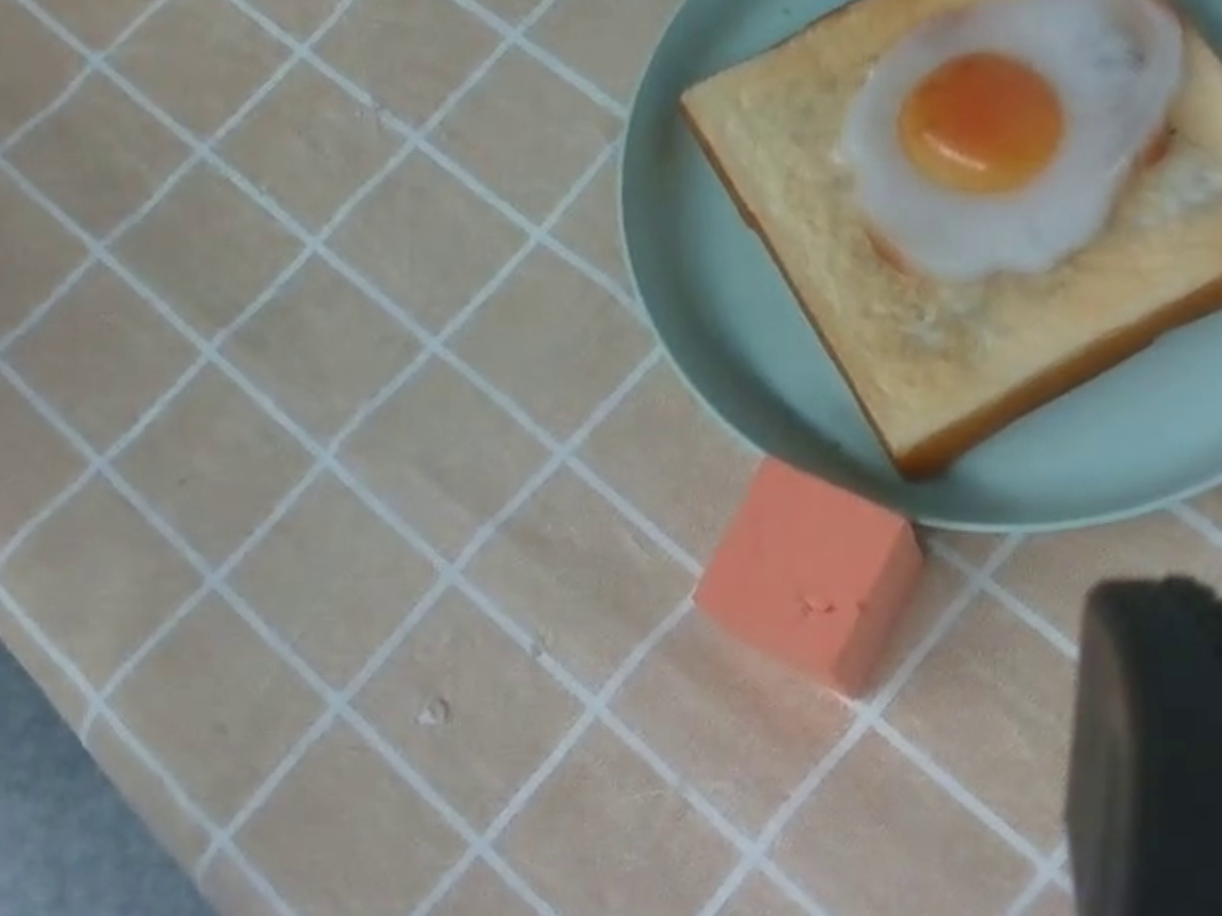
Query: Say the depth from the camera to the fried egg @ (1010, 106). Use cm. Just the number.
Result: 42.3
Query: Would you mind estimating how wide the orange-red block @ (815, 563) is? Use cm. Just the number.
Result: 4.3
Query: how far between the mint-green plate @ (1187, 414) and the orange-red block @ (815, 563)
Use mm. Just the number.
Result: 95
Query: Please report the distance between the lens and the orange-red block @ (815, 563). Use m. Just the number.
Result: 0.379
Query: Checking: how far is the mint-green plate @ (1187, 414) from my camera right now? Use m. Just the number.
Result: 0.406
